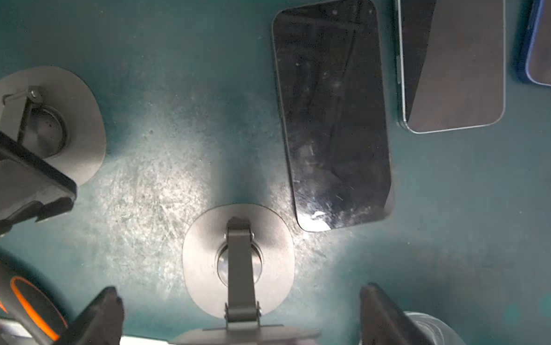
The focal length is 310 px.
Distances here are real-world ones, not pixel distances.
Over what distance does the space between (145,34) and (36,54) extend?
7.6 centimetres

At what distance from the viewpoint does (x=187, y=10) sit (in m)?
0.20

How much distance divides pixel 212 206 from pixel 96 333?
149 millimetres

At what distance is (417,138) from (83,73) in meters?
0.24

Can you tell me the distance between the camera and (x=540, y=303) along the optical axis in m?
0.28

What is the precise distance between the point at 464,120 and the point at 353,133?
7.9cm

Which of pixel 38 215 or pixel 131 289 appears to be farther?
pixel 131 289

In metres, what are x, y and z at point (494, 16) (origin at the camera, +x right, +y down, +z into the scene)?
(0.147, -0.101, 0.221)

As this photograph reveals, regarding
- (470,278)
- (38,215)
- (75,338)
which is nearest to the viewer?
(75,338)

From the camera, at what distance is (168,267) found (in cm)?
23.7

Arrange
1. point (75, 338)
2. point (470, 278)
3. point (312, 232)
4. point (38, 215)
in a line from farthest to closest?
point (470, 278)
point (312, 232)
point (38, 215)
point (75, 338)

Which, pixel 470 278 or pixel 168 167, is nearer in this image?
pixel 168 167

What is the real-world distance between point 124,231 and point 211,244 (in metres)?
0.07

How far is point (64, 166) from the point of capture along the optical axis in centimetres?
20.8

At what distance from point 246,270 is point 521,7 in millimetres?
250

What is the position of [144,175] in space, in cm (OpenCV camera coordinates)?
(-9.4, 0.2, 21.8)

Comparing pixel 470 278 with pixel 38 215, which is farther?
pixel 470 278

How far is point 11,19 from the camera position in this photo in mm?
181

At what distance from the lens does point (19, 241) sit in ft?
0.71

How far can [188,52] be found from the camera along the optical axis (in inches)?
7.96

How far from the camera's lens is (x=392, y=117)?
0.23 m

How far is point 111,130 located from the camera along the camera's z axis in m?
0.21

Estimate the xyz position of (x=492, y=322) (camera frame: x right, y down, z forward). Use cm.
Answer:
(16.3, 10.5, 28.2)
